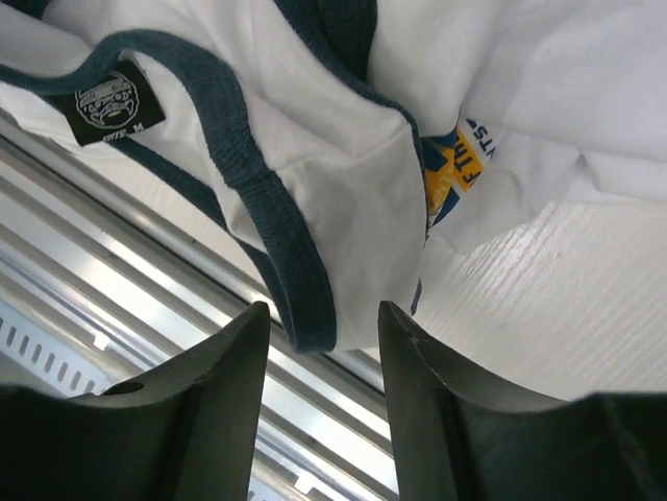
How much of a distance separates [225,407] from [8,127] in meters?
0.262

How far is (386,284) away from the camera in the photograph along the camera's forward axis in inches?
5.81

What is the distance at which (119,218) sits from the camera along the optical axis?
0.815 feet

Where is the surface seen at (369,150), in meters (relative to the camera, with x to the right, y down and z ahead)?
(0.010, -0.029, 0.114)

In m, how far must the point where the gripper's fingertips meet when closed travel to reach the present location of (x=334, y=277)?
0.017

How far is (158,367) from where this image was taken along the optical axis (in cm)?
8.7

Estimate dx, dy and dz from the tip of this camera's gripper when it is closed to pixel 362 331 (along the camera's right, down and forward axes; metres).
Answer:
(0.015, 0.010, 0.010)

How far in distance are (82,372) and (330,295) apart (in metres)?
0.231

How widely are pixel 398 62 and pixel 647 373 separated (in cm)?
20.4

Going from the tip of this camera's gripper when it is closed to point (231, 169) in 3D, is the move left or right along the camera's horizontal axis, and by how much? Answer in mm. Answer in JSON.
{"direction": "left", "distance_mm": 25}

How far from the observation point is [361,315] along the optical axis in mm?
153

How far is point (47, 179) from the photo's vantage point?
9.91 inches

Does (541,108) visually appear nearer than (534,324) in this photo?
Yes

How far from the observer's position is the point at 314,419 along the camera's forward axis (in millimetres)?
254

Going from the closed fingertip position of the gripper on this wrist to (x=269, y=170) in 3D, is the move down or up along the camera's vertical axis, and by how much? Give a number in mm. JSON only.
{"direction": "up", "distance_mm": 43}

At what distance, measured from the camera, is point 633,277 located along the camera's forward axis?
19.6cm

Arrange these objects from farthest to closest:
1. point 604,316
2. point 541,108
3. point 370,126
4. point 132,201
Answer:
point 132,201 > point 604,316 > point 541,108 > point 370,126

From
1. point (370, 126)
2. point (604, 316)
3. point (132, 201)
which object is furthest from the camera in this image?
point (132, 201)

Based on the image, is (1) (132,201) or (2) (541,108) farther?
(1) (132,201)

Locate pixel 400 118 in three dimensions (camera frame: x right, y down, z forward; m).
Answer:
(0.019, -0.038, 0.115)

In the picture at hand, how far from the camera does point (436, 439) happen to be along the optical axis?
0.073 m

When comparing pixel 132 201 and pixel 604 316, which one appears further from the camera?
pixel 132 201

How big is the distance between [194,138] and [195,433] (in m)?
0.158

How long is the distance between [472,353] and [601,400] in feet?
0.655

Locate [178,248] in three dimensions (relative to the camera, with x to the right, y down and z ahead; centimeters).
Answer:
(-9.3, -0.3, 24.5)

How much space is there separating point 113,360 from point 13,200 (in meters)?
0.121

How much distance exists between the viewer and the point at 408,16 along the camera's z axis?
0.109 metres
